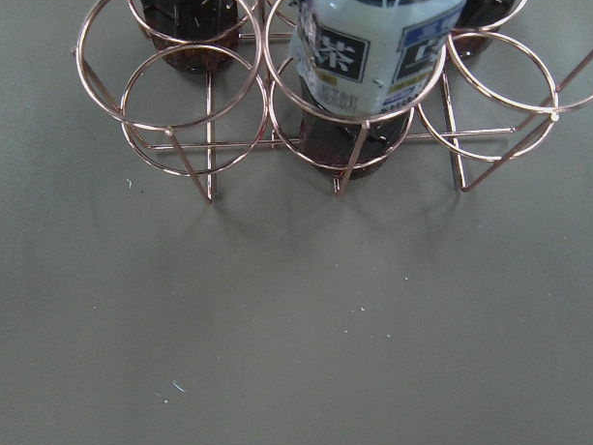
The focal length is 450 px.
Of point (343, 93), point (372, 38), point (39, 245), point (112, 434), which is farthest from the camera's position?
point (39, 245)

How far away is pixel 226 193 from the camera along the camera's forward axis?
317 millimetres

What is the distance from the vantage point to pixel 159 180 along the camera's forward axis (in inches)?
12.54

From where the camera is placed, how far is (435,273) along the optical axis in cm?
30.6

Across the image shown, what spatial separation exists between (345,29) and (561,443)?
28.3 cm

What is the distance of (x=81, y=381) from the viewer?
11.18 inches

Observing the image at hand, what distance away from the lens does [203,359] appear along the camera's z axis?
289 mm

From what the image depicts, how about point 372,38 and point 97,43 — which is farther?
point 97,43

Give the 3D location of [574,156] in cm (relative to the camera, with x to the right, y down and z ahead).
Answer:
(20.3, -4.8, 33.0)

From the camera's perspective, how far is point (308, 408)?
28.2cm

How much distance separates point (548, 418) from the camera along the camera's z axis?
28.4cm

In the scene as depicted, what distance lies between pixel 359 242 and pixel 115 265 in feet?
0.545

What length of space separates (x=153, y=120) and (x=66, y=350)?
16.9cm

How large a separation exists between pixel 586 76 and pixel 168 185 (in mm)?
326

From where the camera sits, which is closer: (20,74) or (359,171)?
(359,171)

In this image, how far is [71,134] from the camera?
1.069 feet

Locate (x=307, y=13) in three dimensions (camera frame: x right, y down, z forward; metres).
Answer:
(0.004, -0.078, 0.169)

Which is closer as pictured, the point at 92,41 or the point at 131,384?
the point at 131,384

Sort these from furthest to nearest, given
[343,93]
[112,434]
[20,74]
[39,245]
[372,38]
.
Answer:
[20,74]
[39,245]
[112,434]
[343,93]
[372,38]

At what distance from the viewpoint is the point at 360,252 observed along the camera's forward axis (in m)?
0.308

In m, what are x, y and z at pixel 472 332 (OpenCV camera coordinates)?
(0.116, 0.072, 0.296)

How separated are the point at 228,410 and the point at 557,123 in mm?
310

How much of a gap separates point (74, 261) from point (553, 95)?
0.325m
